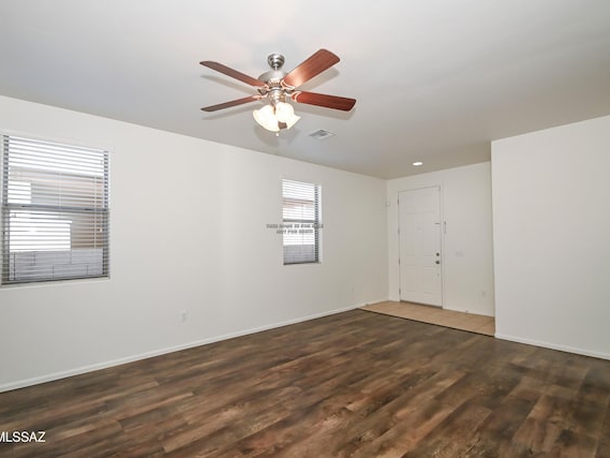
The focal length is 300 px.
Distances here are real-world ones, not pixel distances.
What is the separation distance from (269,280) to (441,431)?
9.72ft

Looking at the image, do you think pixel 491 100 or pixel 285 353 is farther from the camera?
pixel 285 353

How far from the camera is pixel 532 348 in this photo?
3.87 metres

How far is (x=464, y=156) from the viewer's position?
495 centimetres

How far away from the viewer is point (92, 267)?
3.19m

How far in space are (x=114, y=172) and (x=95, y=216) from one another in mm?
523

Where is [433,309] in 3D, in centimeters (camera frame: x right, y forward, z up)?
(245, 586, -154)

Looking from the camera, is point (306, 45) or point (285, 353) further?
point (285, 353)

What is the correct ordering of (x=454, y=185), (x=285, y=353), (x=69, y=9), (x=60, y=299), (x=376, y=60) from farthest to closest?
1. (x=454, y=185)
2. (x=285, y=353)
3. (x=60, y=299)
4. (x=376, y=60)
5. (x=69, y=9)

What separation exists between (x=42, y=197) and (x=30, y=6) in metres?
1.86

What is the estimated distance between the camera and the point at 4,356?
268 cm

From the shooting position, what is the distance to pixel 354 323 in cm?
493

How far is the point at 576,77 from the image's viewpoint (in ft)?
8.58

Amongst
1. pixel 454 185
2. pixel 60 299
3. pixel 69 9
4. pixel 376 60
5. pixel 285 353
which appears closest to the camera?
pixel 69 9

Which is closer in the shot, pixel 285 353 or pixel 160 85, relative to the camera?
pixel 160 85

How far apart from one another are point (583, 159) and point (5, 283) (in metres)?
6.27

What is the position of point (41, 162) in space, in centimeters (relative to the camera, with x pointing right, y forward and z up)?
(-263, 292, 66)

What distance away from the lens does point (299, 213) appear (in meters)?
5.16

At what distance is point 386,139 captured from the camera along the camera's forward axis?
13.4 ft

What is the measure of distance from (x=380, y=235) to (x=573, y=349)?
11.5 ft

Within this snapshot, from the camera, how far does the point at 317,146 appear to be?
4302mm

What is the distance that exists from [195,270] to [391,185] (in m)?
4.64

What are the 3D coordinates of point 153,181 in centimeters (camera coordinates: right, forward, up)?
(-183, 358, 57)
